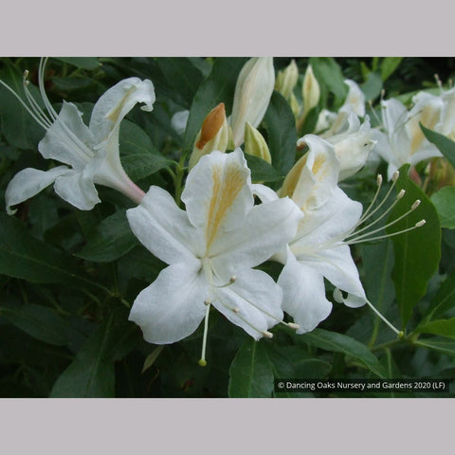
- what depth is the flower bud at (251, 95) at
[centimeters] Answer in a sentence.
- The distance between the lens and the flower bud at (251, 95) is 31.1 cm.
- what depth is the long white stamen at (388, 235) at
[centimeters] Answer in a sentence.
- The distance between the lens and the long white stamen at (388, 235) is 29.3 cm.
- what depth is the green leaf at (413, 246) at
[centimeters] Answer in a sentence.
- The distance between the lens and the green leaf at (413, 246) is 30.7 cm.
- what depth is the flower petal at (218, 193) at
[centimeters] Answer in a sentence.
- The distance between the lens and the flower petal at (218, 193) is 26.3 cm.
- what depth is point (127, 385) at
[centimeters] Answer in a sentence.
- The distance between the lens and point (127, 385) is 32.7 cm.
- what depth is point (322, 388) at
[centimeters] Answer in a sentence.
- The distance between the lens and point (322, 388) is 31.5 cm.
